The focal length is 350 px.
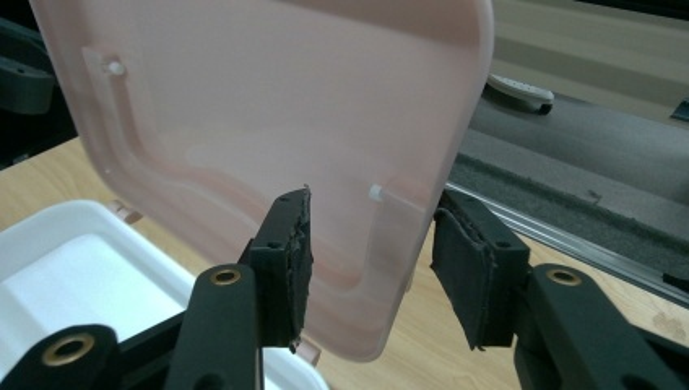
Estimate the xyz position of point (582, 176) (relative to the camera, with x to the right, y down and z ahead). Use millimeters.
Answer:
(903, -69, 1328)

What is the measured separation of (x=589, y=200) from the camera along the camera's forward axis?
4.056 ft

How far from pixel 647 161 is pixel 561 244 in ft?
2.196

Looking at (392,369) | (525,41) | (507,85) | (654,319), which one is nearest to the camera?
(392,369)

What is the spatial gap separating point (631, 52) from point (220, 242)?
1.271m

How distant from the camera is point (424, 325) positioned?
30.7 cm

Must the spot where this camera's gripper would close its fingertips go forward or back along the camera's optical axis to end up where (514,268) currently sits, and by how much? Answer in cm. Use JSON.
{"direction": "back", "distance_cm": 4.1}

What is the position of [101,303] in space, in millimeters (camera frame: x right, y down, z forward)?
(-145, 65, 210)

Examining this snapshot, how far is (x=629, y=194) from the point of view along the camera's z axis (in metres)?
1.266

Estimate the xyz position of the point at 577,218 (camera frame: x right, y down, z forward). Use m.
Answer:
(0.786, 0.081, 1.180)

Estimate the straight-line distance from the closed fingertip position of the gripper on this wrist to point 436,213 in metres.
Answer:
0.021

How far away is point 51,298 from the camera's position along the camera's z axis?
0.688ft

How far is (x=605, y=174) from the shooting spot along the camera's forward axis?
134.1 cm

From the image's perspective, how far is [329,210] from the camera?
0.170 m

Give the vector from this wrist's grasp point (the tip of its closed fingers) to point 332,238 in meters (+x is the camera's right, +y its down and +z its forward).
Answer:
(-0.015, 0.015, 0.063)

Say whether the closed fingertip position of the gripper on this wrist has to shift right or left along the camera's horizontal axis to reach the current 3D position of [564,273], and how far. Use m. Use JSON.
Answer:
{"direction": "right", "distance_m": 0.034}

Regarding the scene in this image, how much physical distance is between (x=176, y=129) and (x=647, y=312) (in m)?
0.421

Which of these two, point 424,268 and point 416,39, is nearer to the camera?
point 416,39

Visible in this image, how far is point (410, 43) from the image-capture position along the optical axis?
0.332 feet

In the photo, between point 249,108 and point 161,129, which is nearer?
point 249,108

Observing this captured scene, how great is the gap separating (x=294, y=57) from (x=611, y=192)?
58.90 inches

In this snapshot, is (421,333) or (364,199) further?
(421,333)

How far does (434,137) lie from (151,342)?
8.8 centimetres

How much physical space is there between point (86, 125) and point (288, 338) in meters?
0.205

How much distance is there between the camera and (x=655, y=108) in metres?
1.043

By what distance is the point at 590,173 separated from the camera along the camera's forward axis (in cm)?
134.4

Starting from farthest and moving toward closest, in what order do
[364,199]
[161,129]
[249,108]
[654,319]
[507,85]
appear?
[507,85], [654,319], [161,129], [249,108], [364,199]
